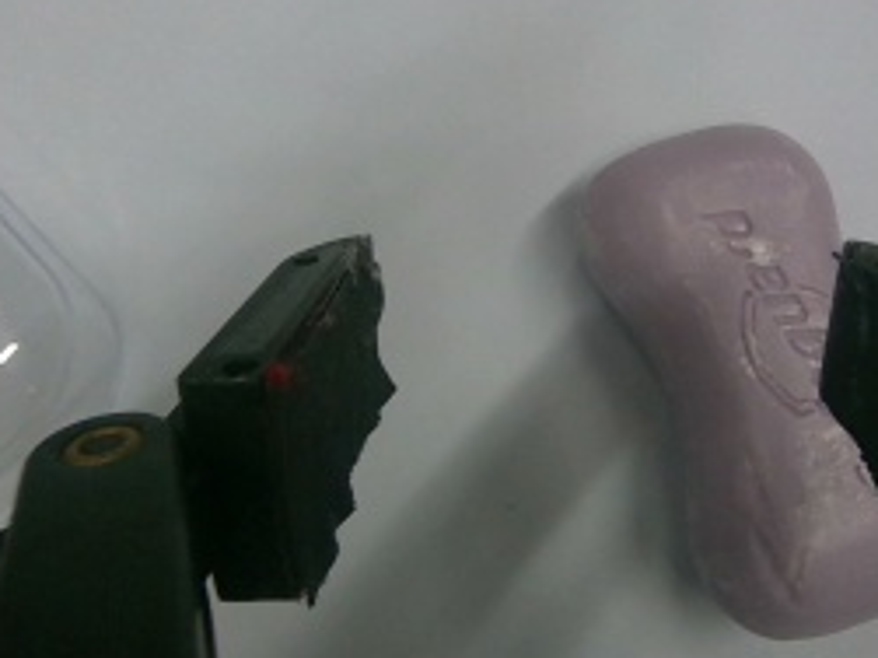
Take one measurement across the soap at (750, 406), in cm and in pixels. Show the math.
Real size ≈ 9.0 cm
Edges: (682, 137), (809, 636)
Size in pixels = √((809 − 682)² + (636 − 137)²) = 515 px
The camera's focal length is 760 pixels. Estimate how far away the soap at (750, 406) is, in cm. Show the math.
Distance = focal length × real size / size in pixels = 760 × 9.0 / 515 = 13.3 cm
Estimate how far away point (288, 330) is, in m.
0.08
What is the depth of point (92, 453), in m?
0.07
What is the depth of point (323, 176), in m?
0.17
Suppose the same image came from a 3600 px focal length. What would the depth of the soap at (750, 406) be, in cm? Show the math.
Distance = focal length × real size / size in pixels = 3600 × 9.0 / 515 = 62.9 cm
